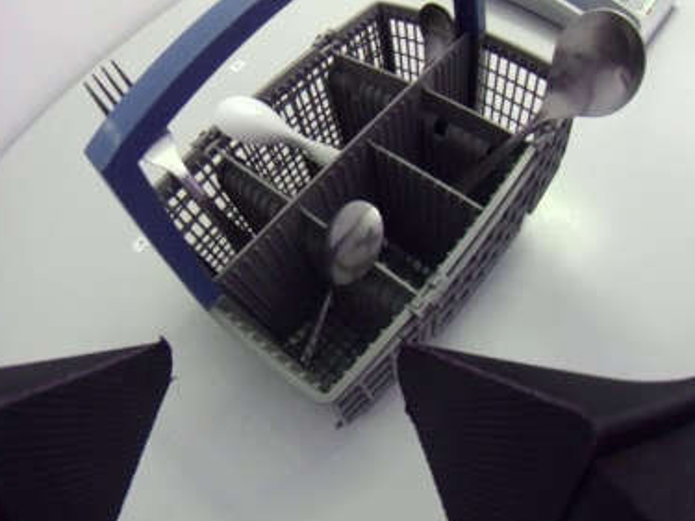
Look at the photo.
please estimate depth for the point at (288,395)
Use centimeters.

26.8 centimeters

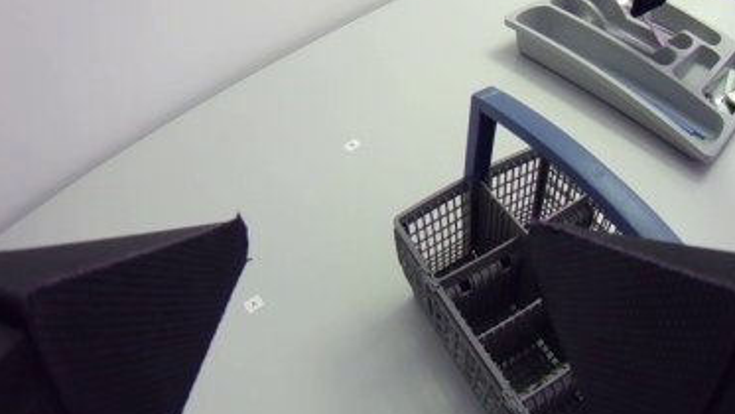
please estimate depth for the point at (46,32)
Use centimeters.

46.5 centimeters

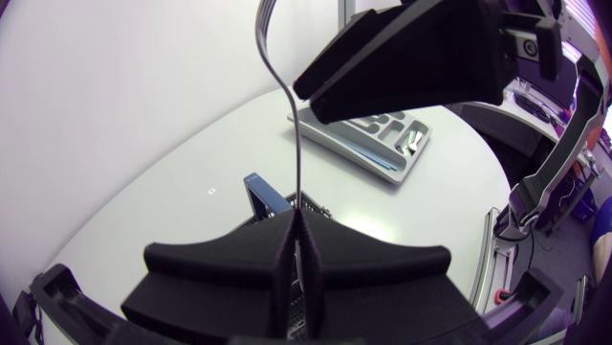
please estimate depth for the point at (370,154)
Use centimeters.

54.5 centimeters

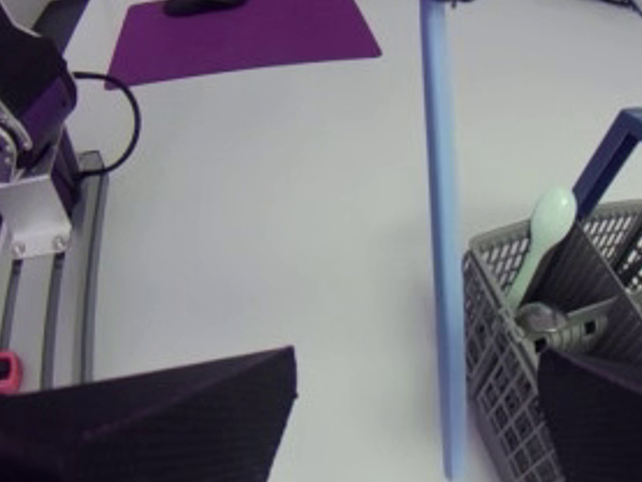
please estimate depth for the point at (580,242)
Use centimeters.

29.1 centimeters

